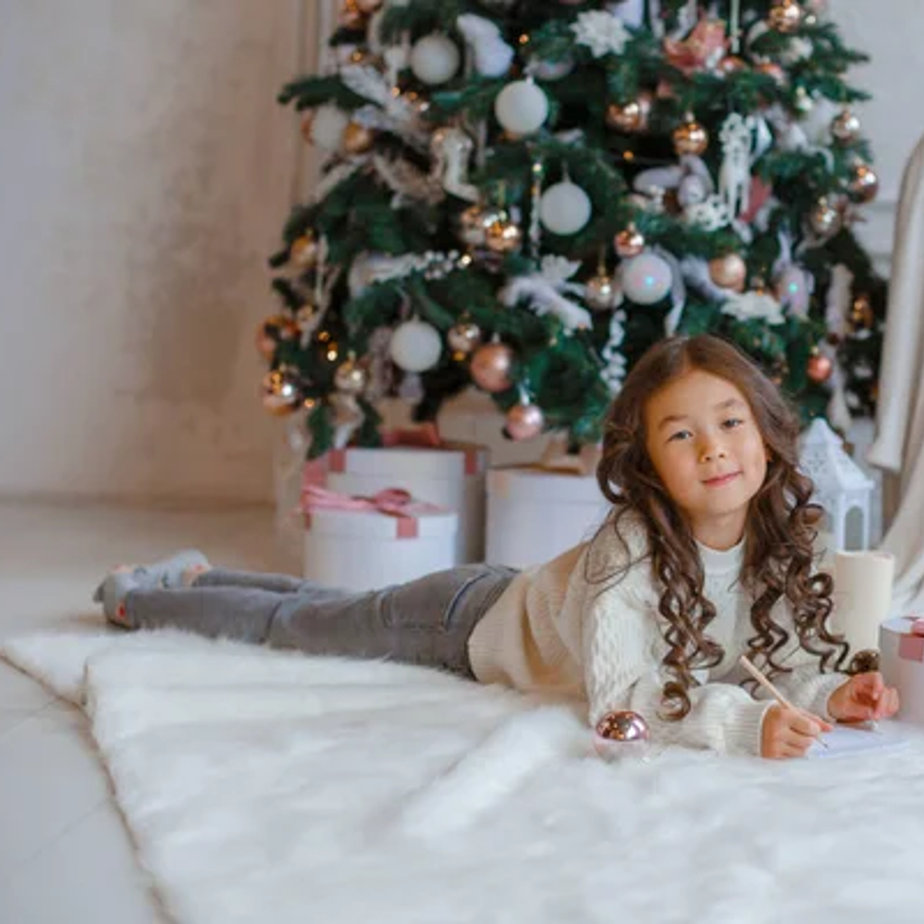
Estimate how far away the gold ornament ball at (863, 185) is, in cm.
314.5
